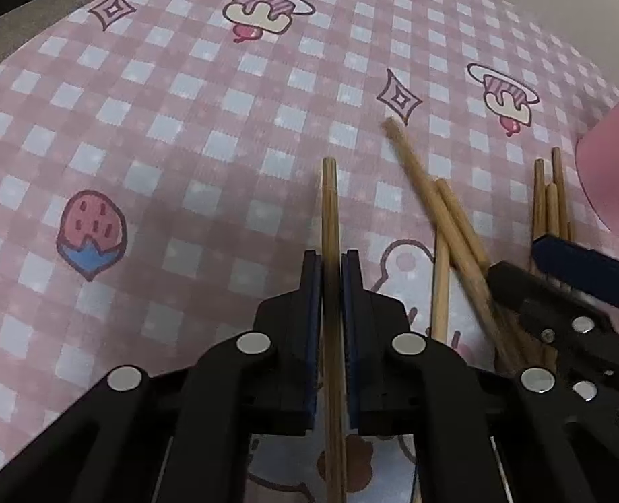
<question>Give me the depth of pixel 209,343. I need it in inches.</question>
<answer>5.3 inches</answer>
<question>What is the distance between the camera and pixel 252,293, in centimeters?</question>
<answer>14.3 centimeters</answer>
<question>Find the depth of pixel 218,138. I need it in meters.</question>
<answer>0.158 meters</answer>
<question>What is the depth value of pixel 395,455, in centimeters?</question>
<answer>13.5 centimeters</answer>
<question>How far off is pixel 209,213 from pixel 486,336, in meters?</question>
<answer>0.120 meters</answer>
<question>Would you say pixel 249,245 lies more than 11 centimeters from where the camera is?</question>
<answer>yep</answer>
